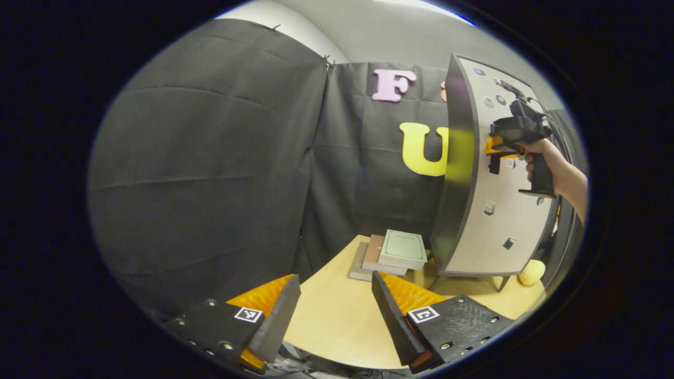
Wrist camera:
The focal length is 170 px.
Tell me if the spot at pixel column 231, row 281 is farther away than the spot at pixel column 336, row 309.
Yes
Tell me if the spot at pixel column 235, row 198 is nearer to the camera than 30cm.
No
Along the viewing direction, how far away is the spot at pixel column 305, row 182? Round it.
97cm
